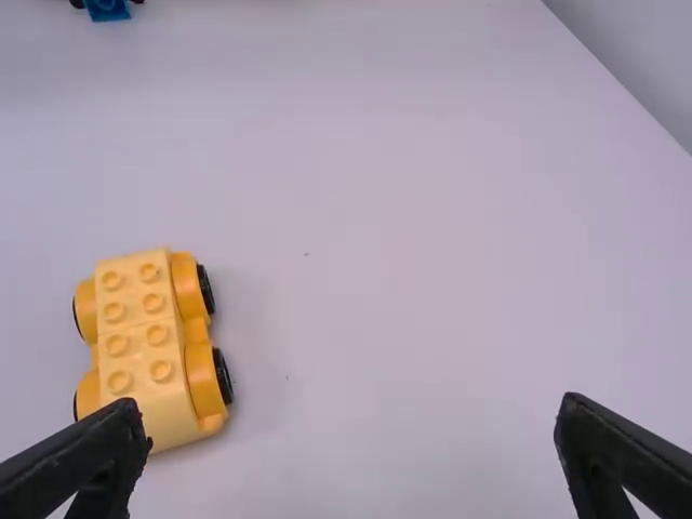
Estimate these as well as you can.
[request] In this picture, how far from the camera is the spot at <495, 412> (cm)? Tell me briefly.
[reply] That's 21.4 centimetres.
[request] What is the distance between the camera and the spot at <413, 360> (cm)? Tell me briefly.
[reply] The camera is 22.5 centimetres from the spot at <413, 360>.
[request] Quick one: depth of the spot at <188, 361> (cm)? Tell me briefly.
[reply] Approximately 18.3 centimetres.
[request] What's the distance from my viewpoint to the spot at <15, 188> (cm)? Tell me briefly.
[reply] It's 26.2 centimetres away.
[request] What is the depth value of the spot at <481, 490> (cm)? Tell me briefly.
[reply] Depth: 19.4 centimetres.
